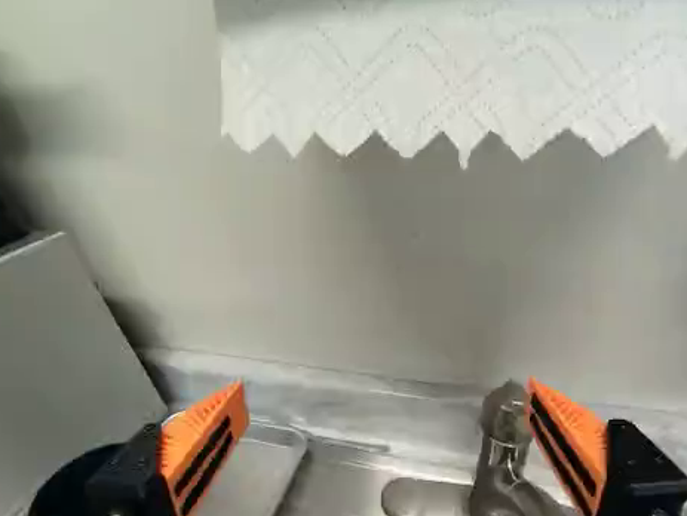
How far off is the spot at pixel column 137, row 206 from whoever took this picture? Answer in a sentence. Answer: The photo places the spot at pixel column 137, row 206 at a depth of 473 millimetres.
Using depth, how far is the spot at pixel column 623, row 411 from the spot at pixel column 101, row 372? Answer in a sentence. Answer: A straight line from the spot at pixel column 623, row 411 to the spot at pixel column 101, row 372 would be 636 millimetres long.
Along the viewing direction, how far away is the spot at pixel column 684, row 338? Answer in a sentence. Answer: The spot at pixel column 684, row 338 appears at a camera distance of 310 millimetres.
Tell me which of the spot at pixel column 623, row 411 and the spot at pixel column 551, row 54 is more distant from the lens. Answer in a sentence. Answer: Out of the spot at pixel column 623, row 411 and the spot at pixel column 551, row 54, the one further from the camera is the spot at pixel column 623, row 411.
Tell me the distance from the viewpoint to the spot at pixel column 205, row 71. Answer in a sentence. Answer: The spot at pixel column 205, row 71 sits 369 millimetres from the camera.
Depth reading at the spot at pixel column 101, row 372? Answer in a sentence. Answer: From the viewpoint of this photo, the spot at pixel column 101, row 372 is 458 millimetres away.
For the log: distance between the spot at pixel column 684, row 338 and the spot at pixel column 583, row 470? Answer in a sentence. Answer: The segment joining the spot at pixel column 684, row 338 and the spot at pixel column 583, row 470 has a length of 327 millimetres.
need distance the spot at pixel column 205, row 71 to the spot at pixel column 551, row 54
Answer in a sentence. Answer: Measured point to point, the spot at pixel column 205, row 71 and the spot at pixel column 551, row 54 are 330 millimetres apart.
